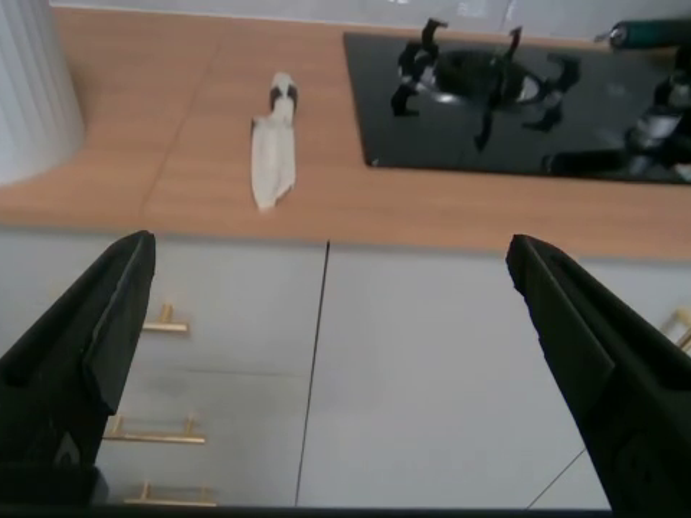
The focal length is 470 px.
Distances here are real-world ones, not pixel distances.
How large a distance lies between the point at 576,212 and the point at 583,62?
433mm

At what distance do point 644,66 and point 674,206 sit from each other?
40.6cm

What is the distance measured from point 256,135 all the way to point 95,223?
0.176 m

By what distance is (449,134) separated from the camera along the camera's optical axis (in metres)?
0.539

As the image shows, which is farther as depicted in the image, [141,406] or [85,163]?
[141,406]

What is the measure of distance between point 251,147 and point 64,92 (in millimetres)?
176

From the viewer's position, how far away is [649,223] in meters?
0.467

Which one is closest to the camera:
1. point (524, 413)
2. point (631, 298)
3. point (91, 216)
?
point (91, 216)

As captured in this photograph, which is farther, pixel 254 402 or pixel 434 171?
pixel 254 402

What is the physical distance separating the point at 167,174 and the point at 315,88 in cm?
25.4

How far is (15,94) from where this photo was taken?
1.149 ft

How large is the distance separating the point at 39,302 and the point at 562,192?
551 mm

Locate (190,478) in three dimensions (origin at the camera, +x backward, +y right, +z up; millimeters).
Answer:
(-861, -292, -413)

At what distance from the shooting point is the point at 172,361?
1.892 ft

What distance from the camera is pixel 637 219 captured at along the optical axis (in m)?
0.470

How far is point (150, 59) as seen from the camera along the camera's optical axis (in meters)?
0.602

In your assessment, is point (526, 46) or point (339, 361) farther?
point (526, 46)

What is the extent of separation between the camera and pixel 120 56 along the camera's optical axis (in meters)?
0.600

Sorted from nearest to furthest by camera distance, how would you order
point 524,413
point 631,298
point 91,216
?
1. point 91,216
2. point 631,298
3. point 524,413

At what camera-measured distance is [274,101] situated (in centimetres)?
53.3

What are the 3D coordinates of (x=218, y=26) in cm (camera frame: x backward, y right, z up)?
(-72.5, -20.2, 36.8)

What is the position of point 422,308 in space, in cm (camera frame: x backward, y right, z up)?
(-53.5, 8.4, -5.5)

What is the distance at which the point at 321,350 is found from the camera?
0.583 m
